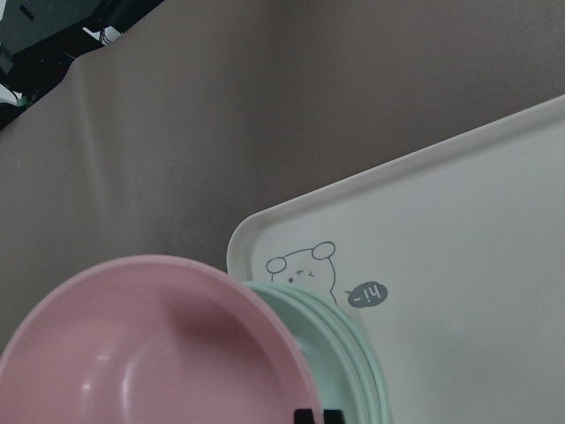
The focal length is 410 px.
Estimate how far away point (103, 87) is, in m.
0.48
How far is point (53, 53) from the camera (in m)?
0.54
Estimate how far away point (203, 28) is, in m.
0.41
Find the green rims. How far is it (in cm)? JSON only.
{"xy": [357, 352], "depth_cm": 20.3}
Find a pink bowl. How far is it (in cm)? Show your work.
Pixel: (149, 352)
Edges: (11, 339), (294, 339)
Apparent size = 294 - 11 = 283 px
Real size ≈ 12.1 cm
Depth = focal length · real size / apparent size = 410 · 12.1 / 283 = 17.5 cm
